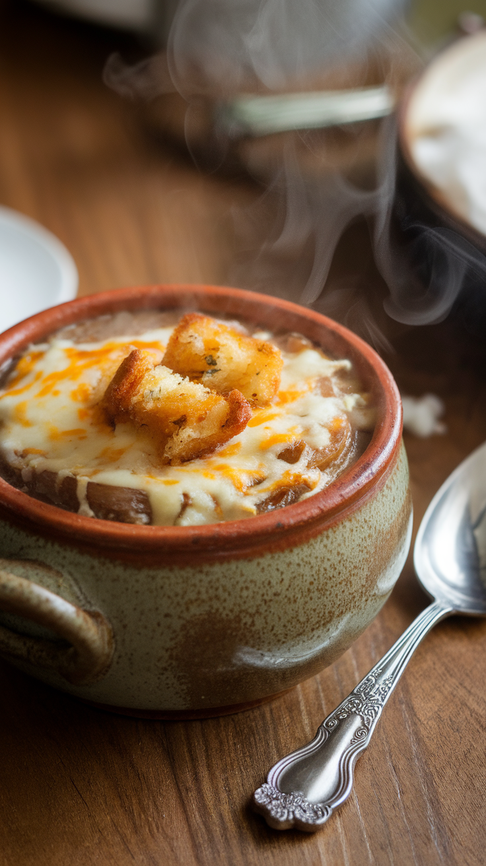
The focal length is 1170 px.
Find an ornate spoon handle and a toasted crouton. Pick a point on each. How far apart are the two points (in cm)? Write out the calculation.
Ornate spoon handle: pixel (338, 743), depth ~ 31.9 cm
Toasted crouton: pixel (172, 408), depth ~ 31.4 cm
Gap in the image plane ~ 10.2 cm
Depth gap = 31.9 - 31.4 = 0.5 cm
Distance = sqrt(gap in the image plane**2 + depth gap**2) = sqrt(10.2**2 + 0.5**2) = 10.2 cm
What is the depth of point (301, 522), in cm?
29.6
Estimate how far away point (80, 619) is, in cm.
28.9
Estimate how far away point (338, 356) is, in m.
0.359
